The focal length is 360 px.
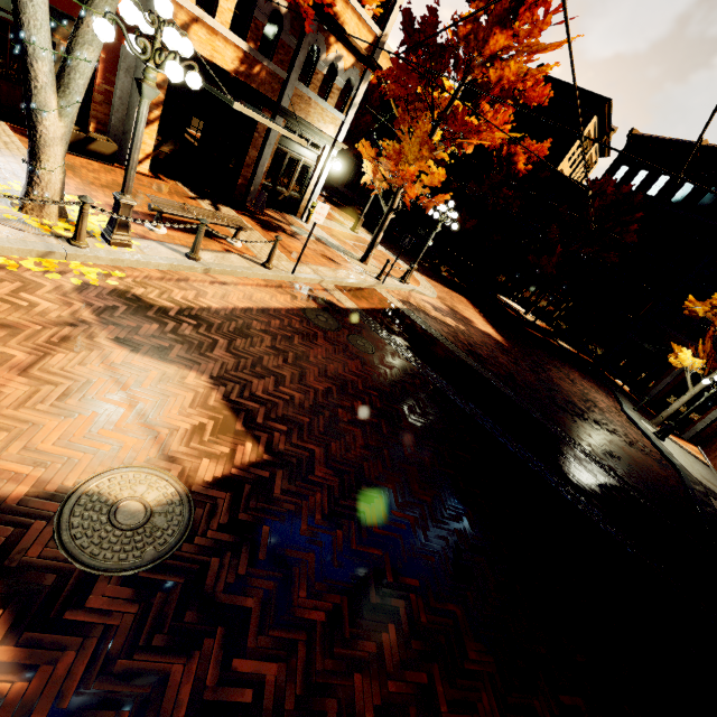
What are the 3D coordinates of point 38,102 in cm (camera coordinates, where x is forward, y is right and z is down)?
(509, -454, -364)

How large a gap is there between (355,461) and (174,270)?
202 inches

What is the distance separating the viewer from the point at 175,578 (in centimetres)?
298

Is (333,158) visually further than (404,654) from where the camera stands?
Yes

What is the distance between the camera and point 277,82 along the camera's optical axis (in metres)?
11.4

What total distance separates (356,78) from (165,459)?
14.9m

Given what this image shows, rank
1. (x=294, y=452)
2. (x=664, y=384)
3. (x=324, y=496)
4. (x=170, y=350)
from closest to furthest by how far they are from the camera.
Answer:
(x=324, y=496) → (x=294, y=452) → (x=170, y=350) → (x=664, y=384)

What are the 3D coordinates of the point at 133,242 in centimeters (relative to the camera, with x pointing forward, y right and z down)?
(679, -425, -219)

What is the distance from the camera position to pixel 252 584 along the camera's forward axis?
10.6ft

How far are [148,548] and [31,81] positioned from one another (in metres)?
6.34

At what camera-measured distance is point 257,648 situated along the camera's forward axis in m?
2.88

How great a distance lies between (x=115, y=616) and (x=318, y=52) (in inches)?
589

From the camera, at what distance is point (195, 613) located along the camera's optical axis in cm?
286

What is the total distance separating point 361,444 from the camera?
18.3 ft

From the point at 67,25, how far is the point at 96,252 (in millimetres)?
6591

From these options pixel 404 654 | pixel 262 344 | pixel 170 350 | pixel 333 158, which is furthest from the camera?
pixel 333 158

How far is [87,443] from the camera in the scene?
352 cm

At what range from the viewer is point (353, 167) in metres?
38.2

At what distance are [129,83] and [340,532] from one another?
11.8m

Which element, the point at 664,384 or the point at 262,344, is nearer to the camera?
the point at 262,344

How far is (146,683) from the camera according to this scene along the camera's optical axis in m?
2.42

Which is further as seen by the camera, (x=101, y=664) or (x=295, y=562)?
(x=295, y=562)

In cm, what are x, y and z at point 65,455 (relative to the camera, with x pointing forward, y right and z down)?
(332, -272, 90)
